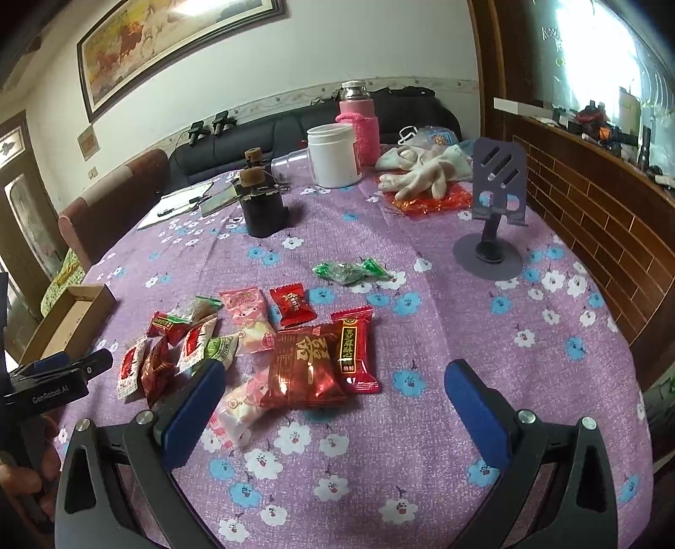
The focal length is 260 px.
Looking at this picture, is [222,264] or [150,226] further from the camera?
[150,226]

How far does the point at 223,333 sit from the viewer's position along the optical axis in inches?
8.94

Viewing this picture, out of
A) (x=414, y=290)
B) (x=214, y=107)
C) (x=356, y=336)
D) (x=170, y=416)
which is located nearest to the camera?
(x=170, y=416)

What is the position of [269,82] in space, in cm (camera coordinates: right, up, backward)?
(-42.1, 127.0, -122.5)

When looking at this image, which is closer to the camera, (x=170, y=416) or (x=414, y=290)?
(x=170, y=416)

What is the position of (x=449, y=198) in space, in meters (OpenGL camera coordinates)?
(0.158, 0.119, -0.322)

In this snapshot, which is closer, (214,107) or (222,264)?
(222,264)

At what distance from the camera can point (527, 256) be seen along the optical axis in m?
0.228

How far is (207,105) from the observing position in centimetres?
128.9

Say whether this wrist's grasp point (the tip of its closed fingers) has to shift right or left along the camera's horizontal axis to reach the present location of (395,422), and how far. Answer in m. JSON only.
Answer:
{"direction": "right", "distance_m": 0.037}

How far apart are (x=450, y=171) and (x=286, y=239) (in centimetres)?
26.4

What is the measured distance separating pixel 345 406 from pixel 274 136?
4.829 feet

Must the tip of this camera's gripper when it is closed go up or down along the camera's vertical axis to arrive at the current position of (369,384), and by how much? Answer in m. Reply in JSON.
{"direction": "down", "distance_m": 0.030}

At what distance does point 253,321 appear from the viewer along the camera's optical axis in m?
0.208

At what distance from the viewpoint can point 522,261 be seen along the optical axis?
9.05 inches

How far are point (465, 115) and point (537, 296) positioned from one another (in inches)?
66.34

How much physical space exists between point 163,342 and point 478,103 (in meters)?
1.936

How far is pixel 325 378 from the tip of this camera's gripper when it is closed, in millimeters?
33

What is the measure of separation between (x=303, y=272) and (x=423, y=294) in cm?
12.6

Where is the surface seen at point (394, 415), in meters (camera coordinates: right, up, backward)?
(0.038, -0.085, -0.150)

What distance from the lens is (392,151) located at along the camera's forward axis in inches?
16.73

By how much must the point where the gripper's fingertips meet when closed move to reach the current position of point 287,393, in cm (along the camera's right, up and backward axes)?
(-3.1, -3.0, -1.6)

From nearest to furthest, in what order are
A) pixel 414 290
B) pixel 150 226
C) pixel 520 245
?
1. pixel 414 290
2. pixel 520 245
3. pixel 150 226

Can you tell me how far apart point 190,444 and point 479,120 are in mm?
1938

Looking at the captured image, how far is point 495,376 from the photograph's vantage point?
15.2 cm

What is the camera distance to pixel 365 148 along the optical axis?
45.4cm

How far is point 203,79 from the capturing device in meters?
1.160
